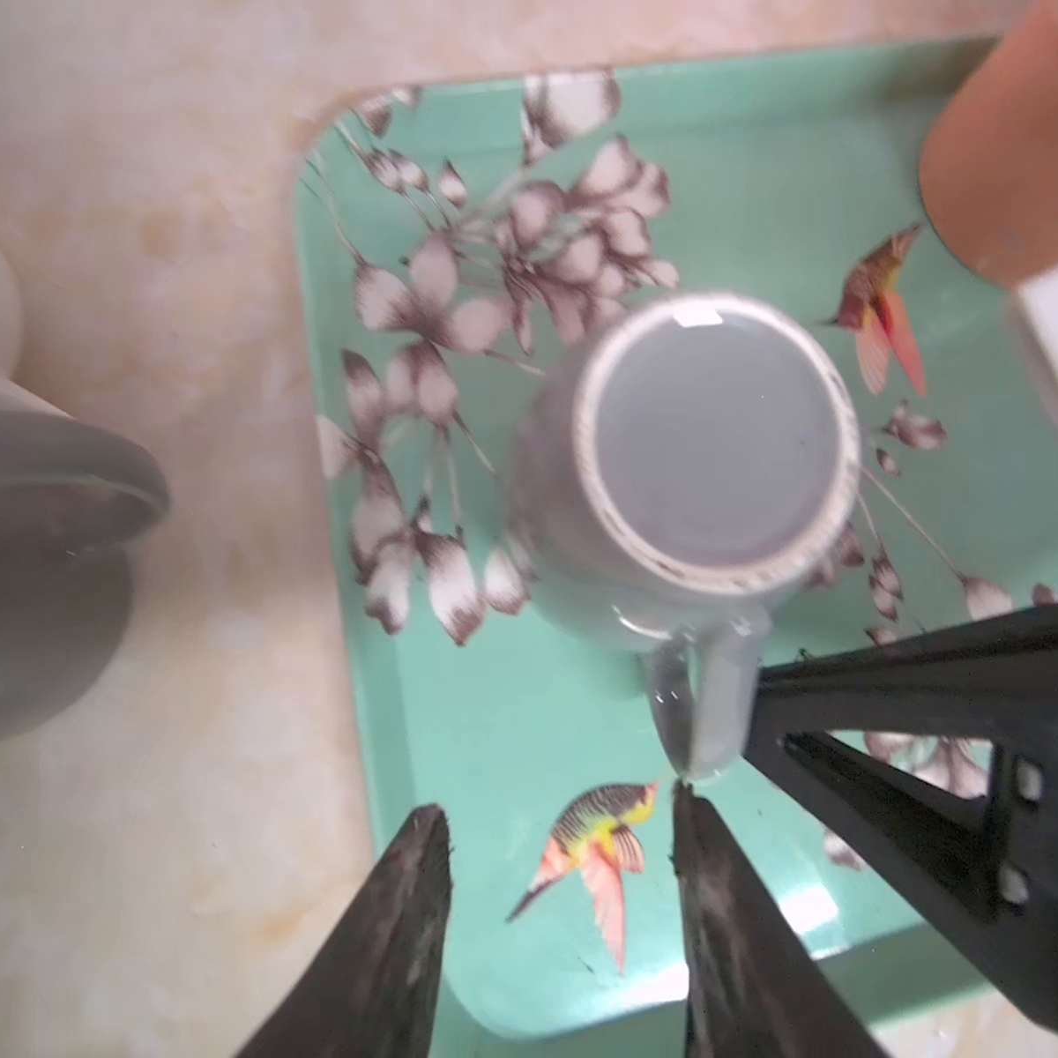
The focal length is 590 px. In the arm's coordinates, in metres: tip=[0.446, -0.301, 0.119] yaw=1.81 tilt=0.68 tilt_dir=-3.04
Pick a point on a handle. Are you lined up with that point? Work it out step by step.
Handle: pixel (701, 721)
Going straight down, the gripper lands at: (523, 739)
Error right in the picture ≈ 0.038 m
Error up in the picture ≈ 0.012 m
Picture right, in the arm's axes = (cos(yaw), sin(yaw)) = (cos(1.81), sin(1.81)) = (-0.237, 0.972)
Picture up, in the arm's axes = (-sin(yaw), cos(yaw)) = (-0.972, -0.237)
Move = error right × picture right + error up × picture up = 0.038 × (-0.237, 0.972) + 0.012 × (-0.972, -0.237) = (-0.021, 0.034) m
New position = tip + move = (0.446, -0.301) + (-0.021, 0.034) = (0.425, -0.267) m
Distance to move = √((-0.021)² + 0.034²) = 0.040 m
Lined up (within 0.02 m)? 0.040 ≥ 0.02, so no
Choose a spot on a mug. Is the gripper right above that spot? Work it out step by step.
Mug: pixel (725, 431)
Going straight down, the gripper lands at: (523, 739)
Error right in the picture ≈ 0.032 m
Error up in the picture ≈ 0.065 m
Picture right, in the arm's axes = (cos(yaw), sin(yaw)) = (cos(1.81), sin(1.81)) = (-0.237, 0.972)
Picture up, in the arm's axes = (-sin(yaw), cos(yaw)) = (-0.972, -0.237)
Move = error right × picture right + error up × picture up = 0.032 × (-0.237, 0.972) + 0.065 × (-0.972, -0.237) = (-0.071, 0.016) m
New position = tip + move = (0.446, -0.301) + (-0.071, 0.016) = (0.375, -0.285) m
Distance to move = √((-0.071)² + 0.016²) = 0.073 m
Lined up (within 0.02 m)? 0.073 ≥ 0.02, so no
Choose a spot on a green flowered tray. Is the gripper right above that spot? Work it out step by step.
Green flowered tray: pixel (731, 174)
Going straight down, the gripper lands at: (523, 739)
Error right in the picture ≈ 0.081 m
Error up in the picture ≈ 0.195 m
Picture right, in the arm's axes = (cos(yaw), sin(yaw)) = (cos(1.81), sin(1.81)) = (-0.237, 0.972)
Picture up, in the arm's axes = (-sin(yaw), cos(yaw)) = (-0.972, -0.237)
Move = error right × picture right + error up × picture up = 0.081 × (-0.237, 0.972) + 0.195 × (-0.972, -0.237) = (-0.209, 0.033) m
New position = tip + move = (0.446, -0.301) + (-0.209, 0.033) = (0.237, -0.268) m
Distance to move = √((-0.209)² + 0.033²) = 0.212 m
Lined up (within 0.02 m)? 0.212 ≥ 0.02, so no
